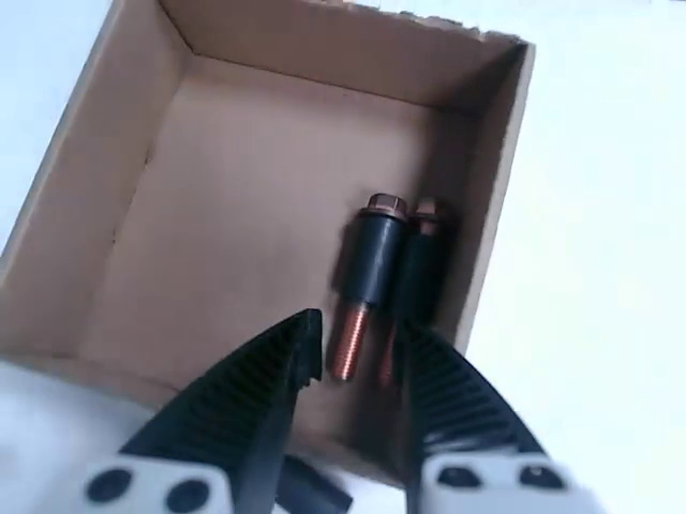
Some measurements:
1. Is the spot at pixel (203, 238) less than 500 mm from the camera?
yes
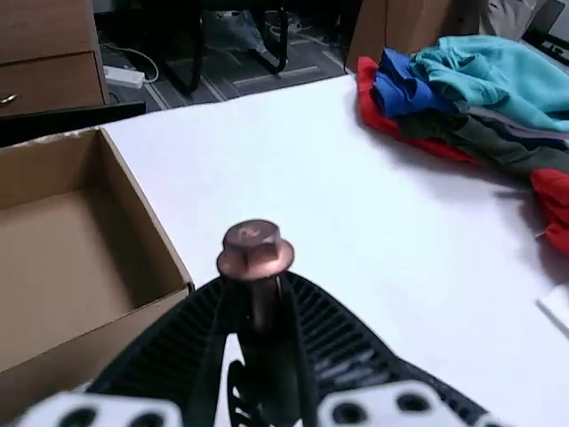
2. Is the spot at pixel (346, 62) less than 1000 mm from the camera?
no
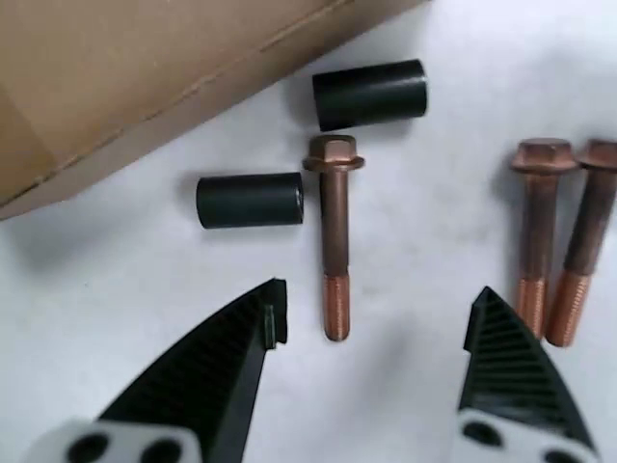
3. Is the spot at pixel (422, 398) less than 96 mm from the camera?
no
